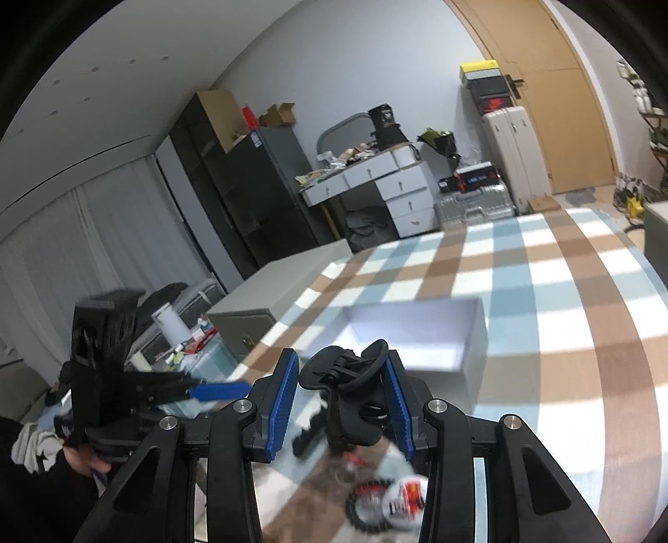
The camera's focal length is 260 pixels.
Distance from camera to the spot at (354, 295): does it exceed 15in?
yes
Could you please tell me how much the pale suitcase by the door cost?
I'm sorry, but the photo doesn't show what the suitcase cost.
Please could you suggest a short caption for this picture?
Gripper holding a black clip above a checked tablecloth
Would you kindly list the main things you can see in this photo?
I can see a gripper holding a black clip, a checked tablecloth, an open white box, a white desk with drawers, a dark cabinet, a suitcase, a wooden door and pale curtains.
